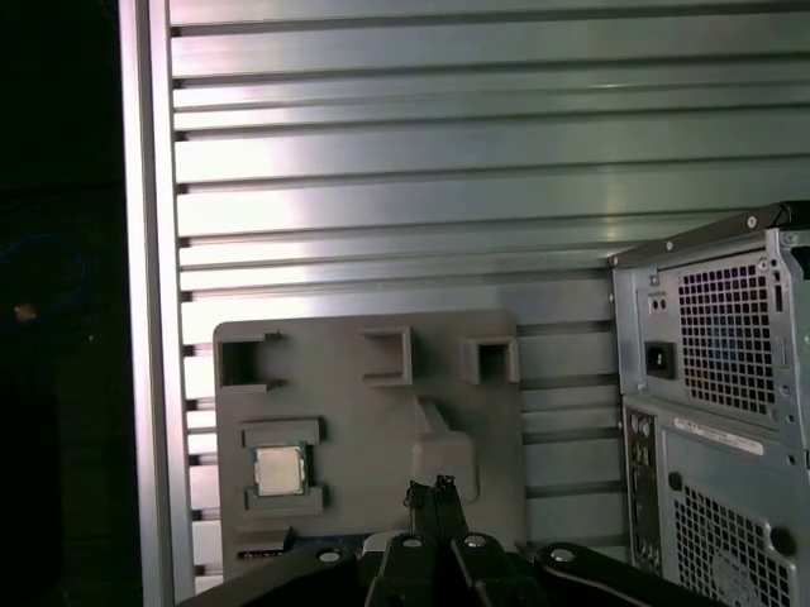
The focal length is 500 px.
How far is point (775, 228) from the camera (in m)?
0.21
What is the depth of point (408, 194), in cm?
37.3
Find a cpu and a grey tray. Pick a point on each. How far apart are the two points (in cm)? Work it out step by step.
Cpu: pixel (280, 469), depth ~ 34.4 cm
Grey tray: pixel (342, 405), depth ~ 36.0 cm
Gap across the image ~ 5.8 cm
Depth gap = 36.0 - 34.4 = 1.6 cm
Distance = sqrt(gap across the image**2 + depth gap**2) = sqrt(5.8**2 + 1.6**2) = 6.0 cm
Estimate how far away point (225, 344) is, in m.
0.33
